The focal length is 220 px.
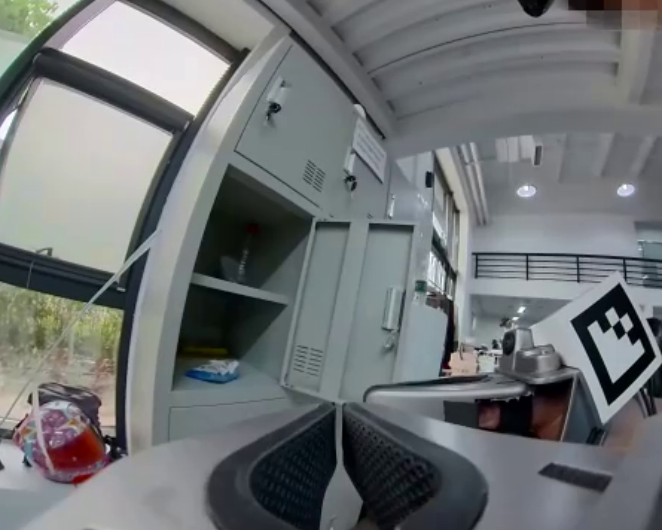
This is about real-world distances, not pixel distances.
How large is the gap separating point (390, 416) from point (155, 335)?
0.40 meters

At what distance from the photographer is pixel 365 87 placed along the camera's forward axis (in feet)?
4.77

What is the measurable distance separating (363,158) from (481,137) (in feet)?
4.61

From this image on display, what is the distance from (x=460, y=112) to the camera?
4.834 ft

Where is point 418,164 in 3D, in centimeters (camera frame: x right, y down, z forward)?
(107.3, -126.3, 261.0)

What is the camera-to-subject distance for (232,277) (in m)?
0.67

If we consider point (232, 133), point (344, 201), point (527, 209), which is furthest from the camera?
point (527, 209)

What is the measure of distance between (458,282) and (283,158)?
6089 millimetres

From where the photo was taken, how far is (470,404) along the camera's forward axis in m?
0.10

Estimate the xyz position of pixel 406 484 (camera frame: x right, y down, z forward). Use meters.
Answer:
(0.026, 0.073, 0.053)

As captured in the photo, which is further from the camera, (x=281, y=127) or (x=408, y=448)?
(x=281, y=127)

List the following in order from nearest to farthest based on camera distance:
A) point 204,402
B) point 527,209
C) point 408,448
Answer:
point 408,448 < point 204,402 < point 527,209

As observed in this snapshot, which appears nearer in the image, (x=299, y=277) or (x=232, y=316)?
(x=299, y=277)

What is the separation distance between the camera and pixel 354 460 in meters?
0.08

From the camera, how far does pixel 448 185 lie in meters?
5.02

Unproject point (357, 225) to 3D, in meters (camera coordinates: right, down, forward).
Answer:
(0.062, -0.092, 0.521)

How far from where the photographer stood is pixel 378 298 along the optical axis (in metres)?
0.47

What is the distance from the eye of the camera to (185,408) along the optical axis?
0.30 m

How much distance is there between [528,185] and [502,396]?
265.70 inches

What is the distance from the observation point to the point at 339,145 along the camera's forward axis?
64.9 cm

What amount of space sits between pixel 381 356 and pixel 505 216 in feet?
23.84

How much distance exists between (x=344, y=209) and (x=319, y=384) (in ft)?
1.57
